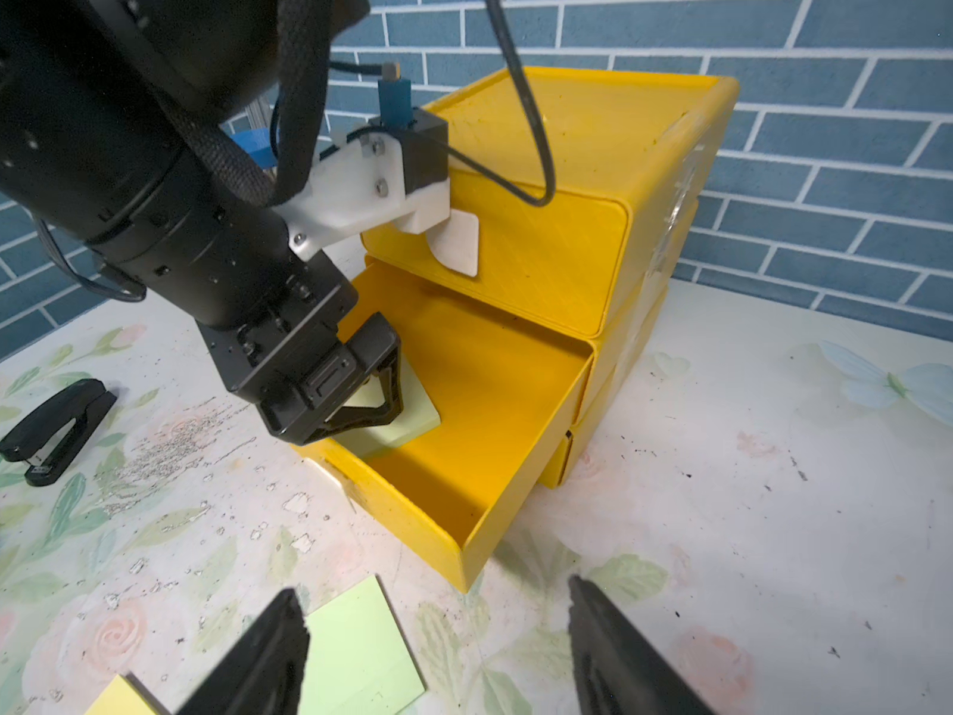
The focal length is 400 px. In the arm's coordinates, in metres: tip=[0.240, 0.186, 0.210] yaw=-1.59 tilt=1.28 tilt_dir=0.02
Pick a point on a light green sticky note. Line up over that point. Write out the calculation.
Light green sticky note: at (363, 678)
Spot straight below the gripper: below the picture
Error right in the picture ≈ -0.067 m
Error up in the picture ≈ 0.027 m
Picture right, in the arm's axes = (cos(yaw), sin(yaw)) = (cos(-1.59), sin(-1.59)) = (-0.019, -1.000)
Picture up, in the arm's axes = (-sin(yaw), cos(yaw)) = (1.000, -0.019)
Move = error right × picture right + error up × picture up = -0.067 × (-0.019, -1.000) + 0.027 × (1.000, -0.019) = (0.028, 0.066) m
Target = tip + move = (0.240, 0.186) + (0.028, 0.066) = (0.268, 0.252) m
Distance to move = √(0.028² + 0.066²) = 0.072 m
Lined up already (within 0.02 m)? 0.072 ≥ 0.02, so no
